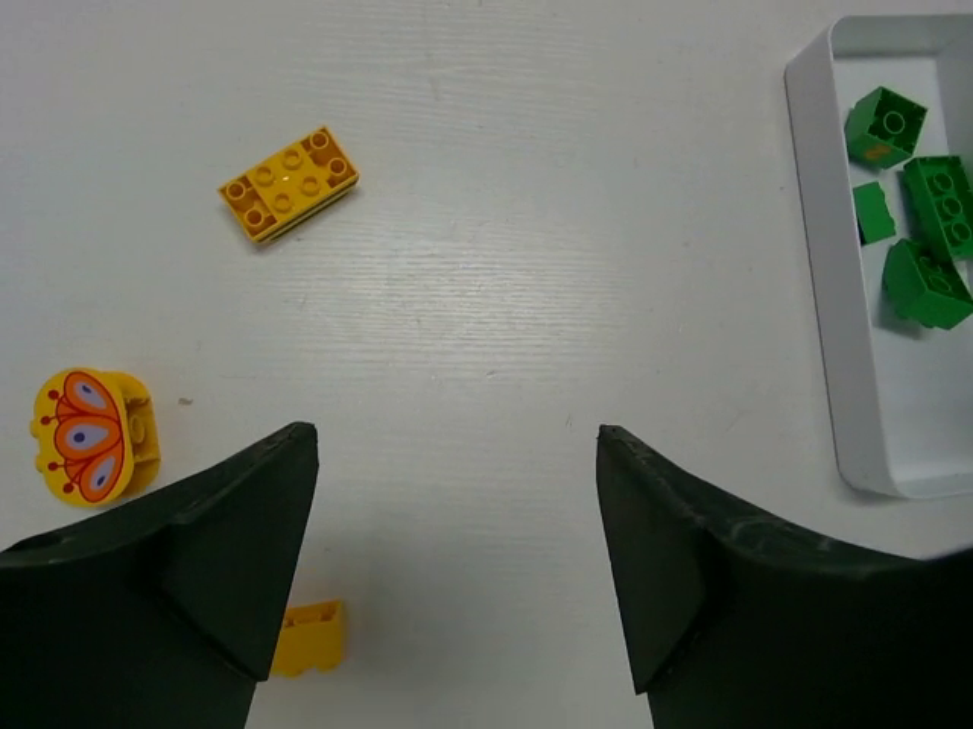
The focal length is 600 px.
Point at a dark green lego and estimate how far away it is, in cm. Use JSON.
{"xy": [884, 125], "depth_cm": 33.4}
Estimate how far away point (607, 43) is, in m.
0.343
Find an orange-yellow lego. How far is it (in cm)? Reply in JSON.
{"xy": [309, 175], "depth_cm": 29.5}
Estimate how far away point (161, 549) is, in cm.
7.8
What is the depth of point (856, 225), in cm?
31.3
